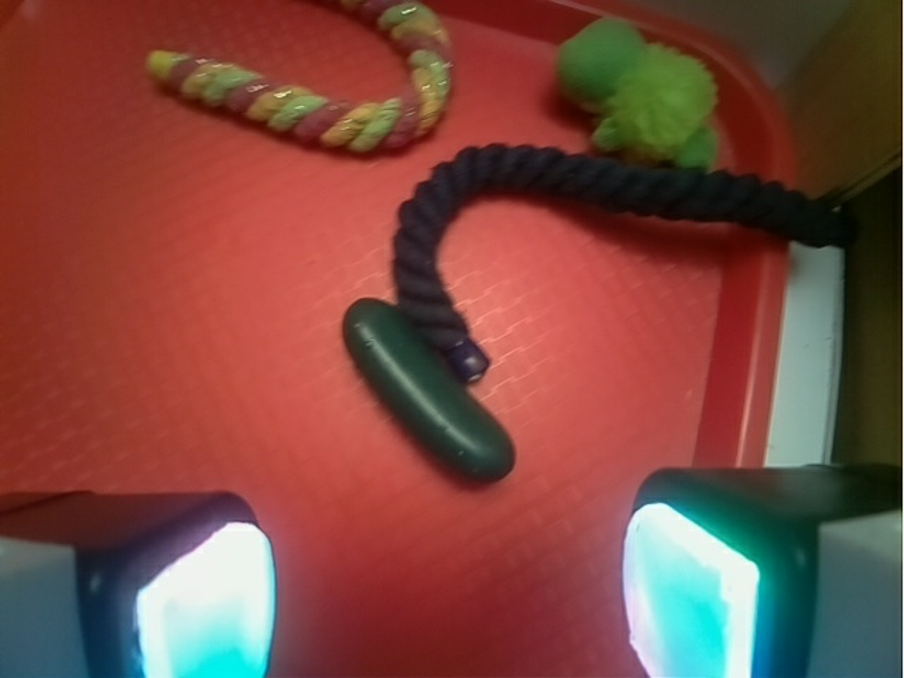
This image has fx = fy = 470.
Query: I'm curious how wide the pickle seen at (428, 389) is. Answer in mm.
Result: 24 mm.
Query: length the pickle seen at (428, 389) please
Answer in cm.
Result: 7.4 cm.
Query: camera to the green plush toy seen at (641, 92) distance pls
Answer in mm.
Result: 164 mm.
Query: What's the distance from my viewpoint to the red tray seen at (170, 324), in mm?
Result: 170 mm.
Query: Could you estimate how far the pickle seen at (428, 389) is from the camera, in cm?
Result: 15.1 cm.
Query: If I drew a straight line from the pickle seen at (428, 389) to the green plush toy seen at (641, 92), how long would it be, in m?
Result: 0.133 m.
